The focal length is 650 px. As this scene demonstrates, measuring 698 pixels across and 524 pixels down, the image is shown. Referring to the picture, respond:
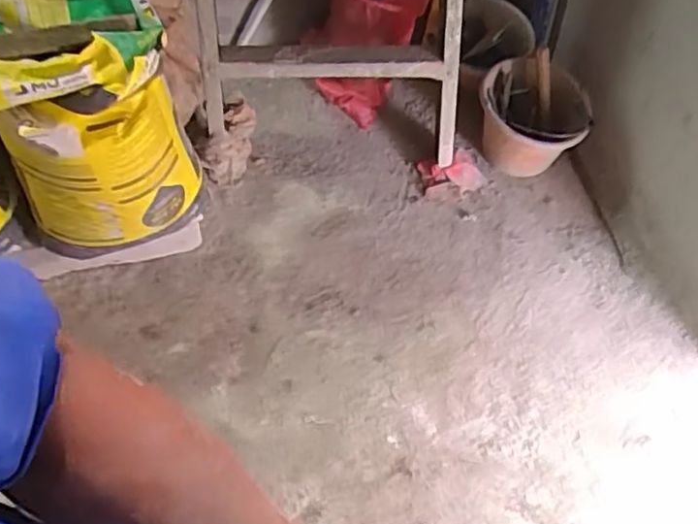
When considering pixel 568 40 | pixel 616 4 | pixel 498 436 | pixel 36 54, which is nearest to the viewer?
pixel 36 54

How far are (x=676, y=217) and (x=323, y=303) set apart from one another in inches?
32.57

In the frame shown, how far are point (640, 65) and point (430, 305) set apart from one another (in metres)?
0.750

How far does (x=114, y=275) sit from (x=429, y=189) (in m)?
0.770

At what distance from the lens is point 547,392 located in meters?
1.390

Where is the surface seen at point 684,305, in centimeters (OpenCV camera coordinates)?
(76.8, 9.7, 146.7)

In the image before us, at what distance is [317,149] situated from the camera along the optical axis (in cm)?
170.9

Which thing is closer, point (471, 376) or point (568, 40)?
point (471, 376)

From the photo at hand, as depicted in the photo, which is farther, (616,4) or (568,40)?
(568,40)

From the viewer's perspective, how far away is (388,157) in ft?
5.614

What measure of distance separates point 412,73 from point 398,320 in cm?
54.9

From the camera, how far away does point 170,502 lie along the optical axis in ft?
1.097

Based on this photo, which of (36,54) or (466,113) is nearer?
(36,54)

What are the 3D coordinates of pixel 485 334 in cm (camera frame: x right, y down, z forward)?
(30.6, 15.9, 145.6)

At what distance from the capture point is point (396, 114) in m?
1.738

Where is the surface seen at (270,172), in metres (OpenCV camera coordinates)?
(-0.196, -0.232, 1.673)

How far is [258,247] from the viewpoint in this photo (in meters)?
1.574

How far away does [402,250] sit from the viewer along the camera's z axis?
1548mm

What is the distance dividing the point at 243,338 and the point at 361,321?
25.6cm

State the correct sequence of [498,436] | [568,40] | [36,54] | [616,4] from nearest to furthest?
[36,54] < [498,436] < [616,4] < [568,40]

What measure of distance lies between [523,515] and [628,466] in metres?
0.247

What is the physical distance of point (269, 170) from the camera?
1.674 meters

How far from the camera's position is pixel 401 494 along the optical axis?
1288 mm
